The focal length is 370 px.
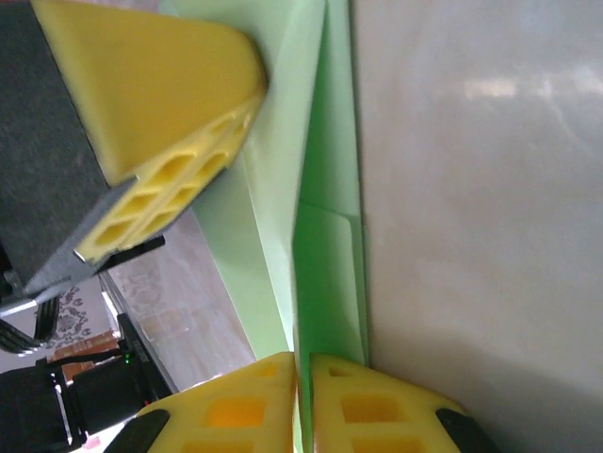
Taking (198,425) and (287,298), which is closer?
(198,425)

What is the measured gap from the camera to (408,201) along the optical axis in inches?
2.53

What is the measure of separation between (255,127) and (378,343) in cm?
5.7

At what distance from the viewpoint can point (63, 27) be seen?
0.208ft

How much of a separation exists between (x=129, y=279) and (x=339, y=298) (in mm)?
324

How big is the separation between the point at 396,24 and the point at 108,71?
1.98 inches

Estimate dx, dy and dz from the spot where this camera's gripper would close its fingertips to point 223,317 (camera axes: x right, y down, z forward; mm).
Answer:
(-34, 2, 65)

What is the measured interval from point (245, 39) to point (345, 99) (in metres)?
0.029

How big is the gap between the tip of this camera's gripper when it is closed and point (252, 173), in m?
0.052

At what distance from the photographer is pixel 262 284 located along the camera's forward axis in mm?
113

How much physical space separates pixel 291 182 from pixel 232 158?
0.095 feet

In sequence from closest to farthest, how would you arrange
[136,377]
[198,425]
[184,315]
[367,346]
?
[198,425], [367,346], [184,315], [136,377]

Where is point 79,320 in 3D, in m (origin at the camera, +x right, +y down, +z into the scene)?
(-0.384, 0.155, 0.635)

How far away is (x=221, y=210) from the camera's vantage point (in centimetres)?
12.4

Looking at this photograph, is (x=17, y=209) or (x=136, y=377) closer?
(x=17, y=209)

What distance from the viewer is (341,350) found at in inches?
3.39

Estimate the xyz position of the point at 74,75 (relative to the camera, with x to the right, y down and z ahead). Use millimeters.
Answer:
(-40, -27, 64)

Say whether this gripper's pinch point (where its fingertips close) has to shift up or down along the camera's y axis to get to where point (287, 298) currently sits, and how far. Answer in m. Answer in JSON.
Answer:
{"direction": "up", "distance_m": 0.017}

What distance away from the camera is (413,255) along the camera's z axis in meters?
0.066

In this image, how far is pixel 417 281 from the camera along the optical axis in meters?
0.067

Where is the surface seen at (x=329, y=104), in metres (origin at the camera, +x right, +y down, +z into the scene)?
(0.005, -0.024, 0.070)

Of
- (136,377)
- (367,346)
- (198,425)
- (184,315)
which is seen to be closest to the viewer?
(198,425)

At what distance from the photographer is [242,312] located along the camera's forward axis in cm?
13.2

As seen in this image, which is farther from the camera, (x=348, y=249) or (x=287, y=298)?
(x=287, y=298)

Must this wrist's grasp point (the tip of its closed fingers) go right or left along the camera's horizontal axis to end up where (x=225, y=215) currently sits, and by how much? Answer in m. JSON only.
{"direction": "left", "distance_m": 0.026}

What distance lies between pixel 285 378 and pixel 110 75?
66 millimetres

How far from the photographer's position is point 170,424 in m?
0.060
